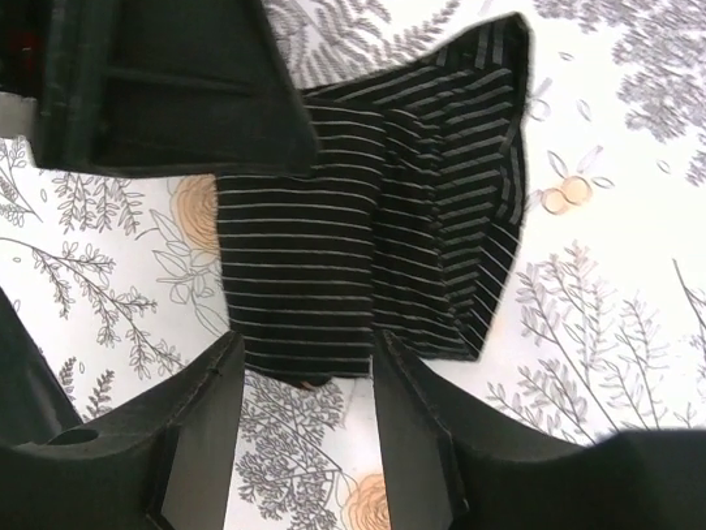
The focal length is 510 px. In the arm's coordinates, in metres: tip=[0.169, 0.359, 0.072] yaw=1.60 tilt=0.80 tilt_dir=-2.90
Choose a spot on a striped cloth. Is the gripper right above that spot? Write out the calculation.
Striped cloth: pixel (395, 238)
Going straight down, the gripper lands at: (327, 325)
Error right in the image ≈ 0.022 m
Error up in the image ≈ 0.029 m
Image right, in the arm's axes = (cos(yaw), sin(yaw)) = (cos(1.60), sin(1.60)) = (-0.029, 1.000)
Image up, in the arm's axes = (-sin(yaw), cos(yaw)) = (-1.000, -0.029)
Move = error right * image right + error up * image up = 0.022 * (-0.029, 1.000) + 0.029 * (-1.000, -0.029) = (-0.030, 0.021) m
Goal = tip + move = (0.169, 0.359) + (-0.030, 0.021) = (0.139, 0.380) m
Distance to move = sqrt((-0.030)^2 + 0.021^2) = 0.037 m
Lined up (within 0.02 m)? 0.037 >= 0.02, so no
